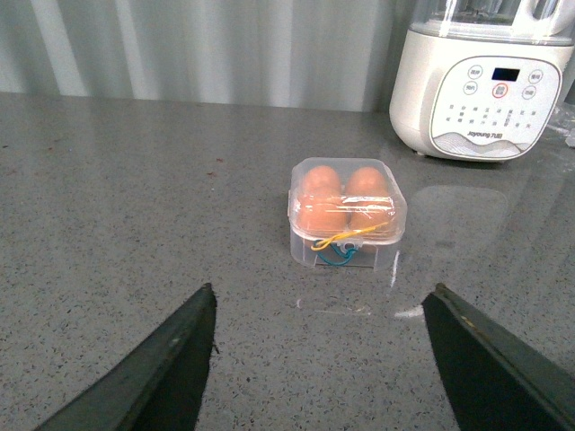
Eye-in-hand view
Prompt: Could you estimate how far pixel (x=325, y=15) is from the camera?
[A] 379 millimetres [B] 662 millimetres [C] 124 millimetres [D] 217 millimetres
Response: [B] 662 millimetres

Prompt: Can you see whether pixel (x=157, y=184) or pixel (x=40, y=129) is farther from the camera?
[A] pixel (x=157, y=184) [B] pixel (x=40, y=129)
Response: [B] pixel (x=40, y=129)

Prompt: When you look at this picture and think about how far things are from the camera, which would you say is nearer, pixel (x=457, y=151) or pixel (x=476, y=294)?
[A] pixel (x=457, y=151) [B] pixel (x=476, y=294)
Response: [B] pixel (x=476, y=294)

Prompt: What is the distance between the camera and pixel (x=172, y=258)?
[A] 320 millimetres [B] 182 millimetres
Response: [A] 320 millimetres

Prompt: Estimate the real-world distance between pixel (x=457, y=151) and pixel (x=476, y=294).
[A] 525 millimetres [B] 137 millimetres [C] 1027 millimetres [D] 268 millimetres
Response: [D] 268 millimetres

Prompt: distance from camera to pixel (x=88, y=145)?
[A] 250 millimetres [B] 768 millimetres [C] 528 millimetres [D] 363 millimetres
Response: [C] 528 millimetres

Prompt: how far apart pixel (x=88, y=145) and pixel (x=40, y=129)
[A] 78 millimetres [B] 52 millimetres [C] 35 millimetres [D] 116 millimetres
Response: [D] 116 millimetres

